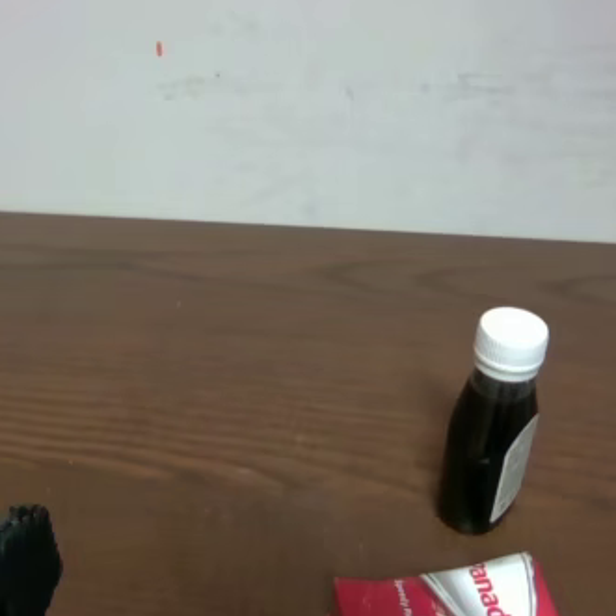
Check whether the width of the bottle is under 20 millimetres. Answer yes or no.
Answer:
No
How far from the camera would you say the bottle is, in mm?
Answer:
268 millimetres
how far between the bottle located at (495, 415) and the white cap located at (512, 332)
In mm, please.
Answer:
39 millimetres
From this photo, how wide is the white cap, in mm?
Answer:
28 millimetres
